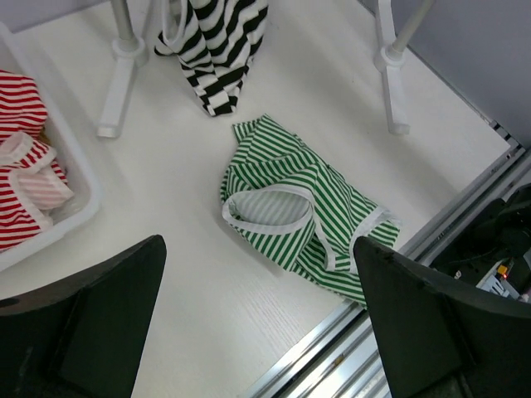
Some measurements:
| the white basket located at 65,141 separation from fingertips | 36.0 cm. |
